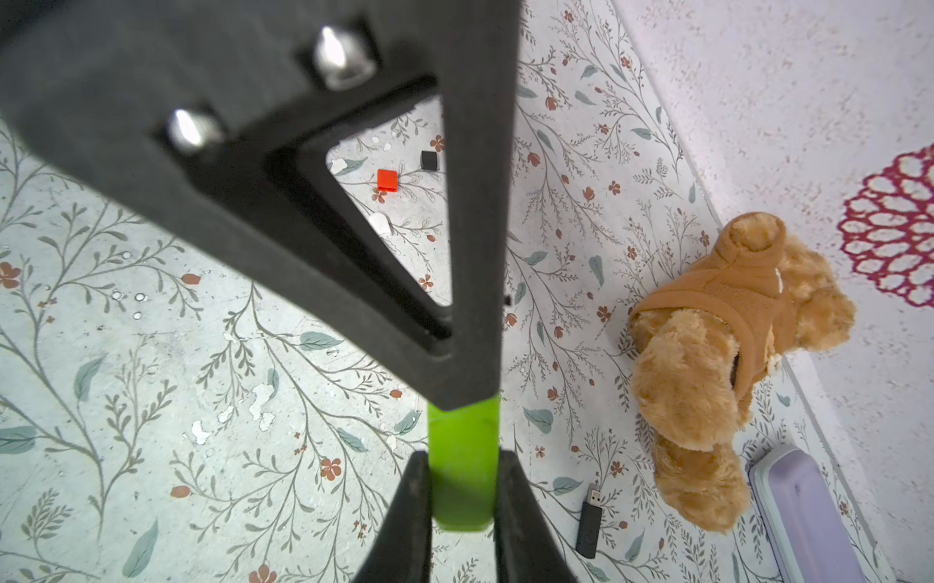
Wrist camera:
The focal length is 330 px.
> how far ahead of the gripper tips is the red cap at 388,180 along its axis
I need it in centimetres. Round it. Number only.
24
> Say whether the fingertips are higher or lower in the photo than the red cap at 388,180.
lower
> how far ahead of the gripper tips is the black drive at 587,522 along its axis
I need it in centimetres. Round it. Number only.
11
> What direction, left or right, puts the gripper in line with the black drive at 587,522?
right
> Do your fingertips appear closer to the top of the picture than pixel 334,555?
yes
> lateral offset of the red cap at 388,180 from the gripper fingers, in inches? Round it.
3 to the left
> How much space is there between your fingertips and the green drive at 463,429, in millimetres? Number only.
21
